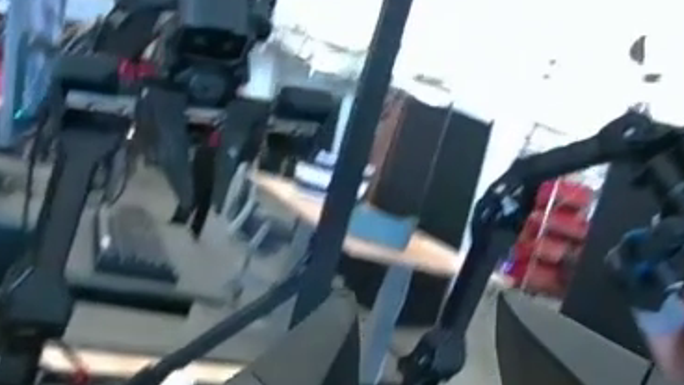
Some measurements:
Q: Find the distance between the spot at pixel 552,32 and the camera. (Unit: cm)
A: 501.5 cm
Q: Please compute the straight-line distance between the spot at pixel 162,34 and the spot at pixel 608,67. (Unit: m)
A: 5.199 m
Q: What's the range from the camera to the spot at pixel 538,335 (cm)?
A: 8.4 cm
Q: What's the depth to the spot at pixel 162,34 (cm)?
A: 41.9 cm
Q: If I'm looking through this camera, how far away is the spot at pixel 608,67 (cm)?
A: 495.6 cm
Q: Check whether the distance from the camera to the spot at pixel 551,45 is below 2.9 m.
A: no
